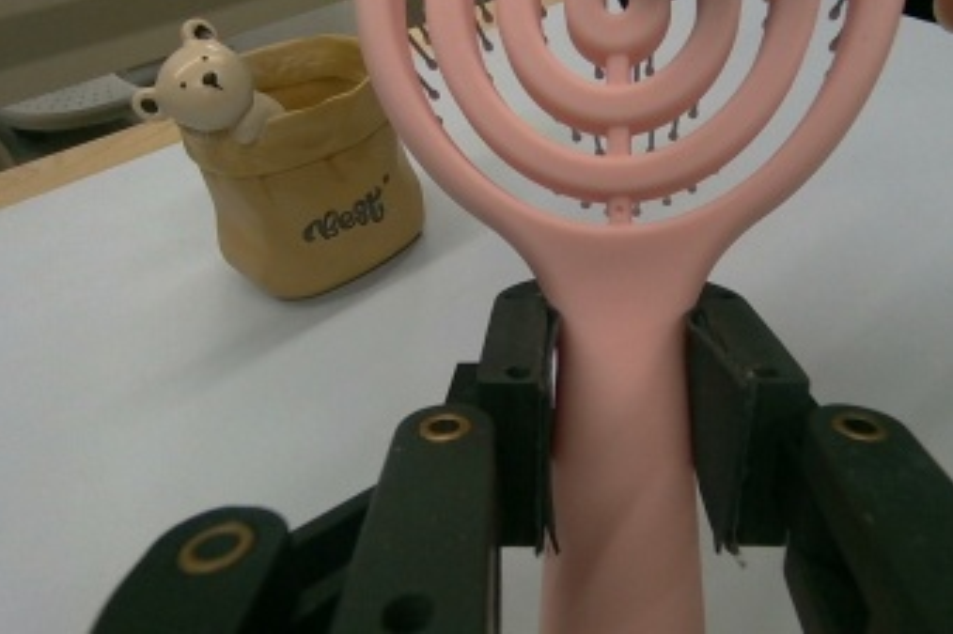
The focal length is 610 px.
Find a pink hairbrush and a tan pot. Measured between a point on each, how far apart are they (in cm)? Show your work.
Pink hairbrush: at (621, 269), depth: about 7.9 cm
Tan pot: at (314, 190), depth: about 22.0 cm
Offset across the image: about 10.0 cm
Depth offset = 22.0 - 7.9 = 14.1 cm
Straight-line distance = sqrt(offset across the image^2 + depth offset^2) = sqrt(10.0^2 + 14.1^2) = 17.3 cm
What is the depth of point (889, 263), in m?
0.24
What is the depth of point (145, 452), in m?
0.20
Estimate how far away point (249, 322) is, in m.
0.24
